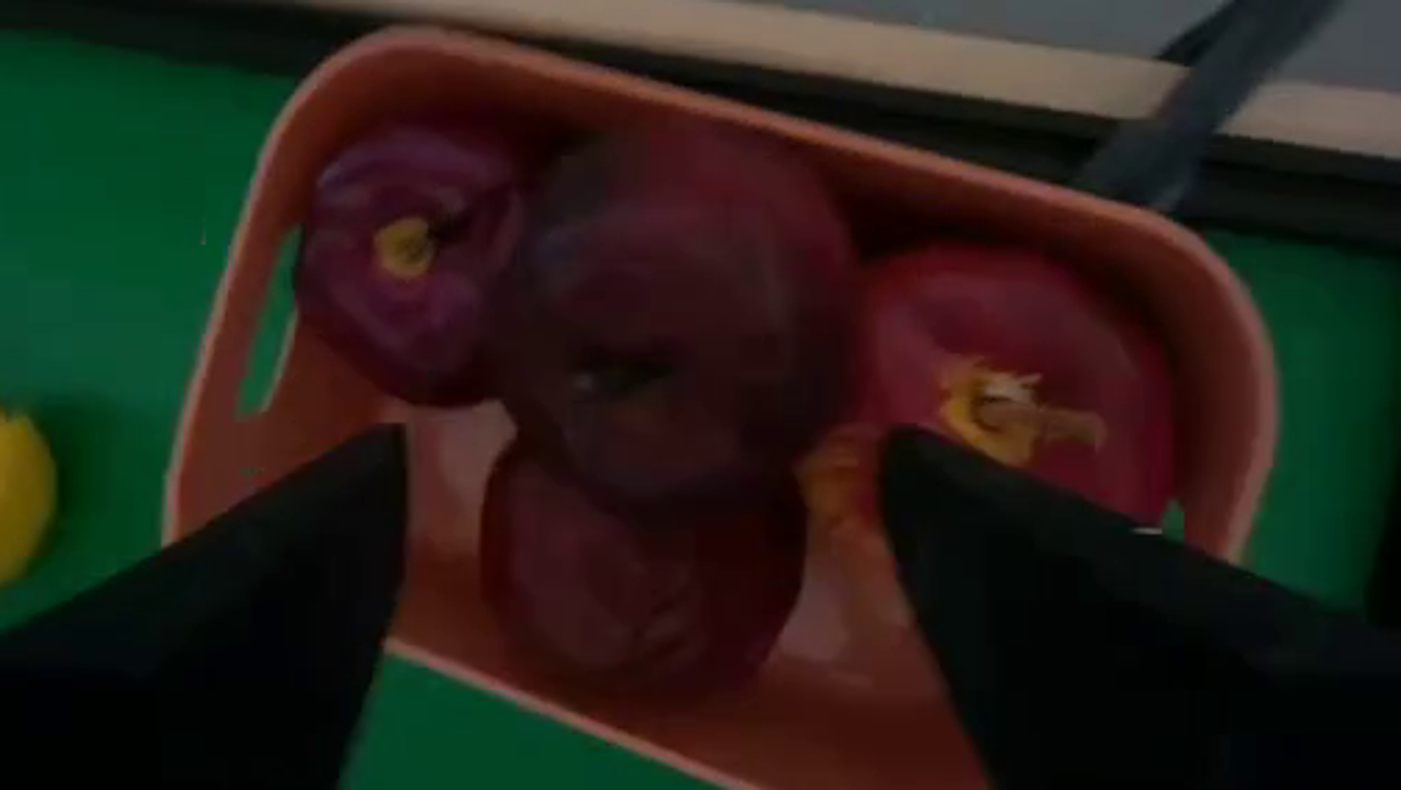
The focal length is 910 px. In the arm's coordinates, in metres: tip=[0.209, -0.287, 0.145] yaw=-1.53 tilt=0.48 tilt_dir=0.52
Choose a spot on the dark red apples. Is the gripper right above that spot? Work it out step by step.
Dark red apples: pixel (660, 343)
Going straight down, the gripper lands at: (696, 432)
Gap right in the image: about -0.006 m
Gap up in the image: about 0.015 m
Image right, in the arm's axes = (cos(yaw), sin(yaw)) = (cos(-1.53), sin(-1.53)) = (0.041, -0.999)
Image up, in the arm's axes = (-sin(yaw), cos(yaw)) = (0.999, 0.041)
Move = gap right * image right + gap up * image up = -0.006 * (0.041, -0.999) + 0.015 * (0.999, 0.041) = (0.015, 0.007) m
New position = tip + move = (0.209, -0.287) + (0.015, 0.007) = (0.224, -0.280) m
Length of the move = sqrt(0.015^2 + 0.007^2) = 0.017 m
Lined up (within 0.02 m)? 0.017 < 0.02, so yes
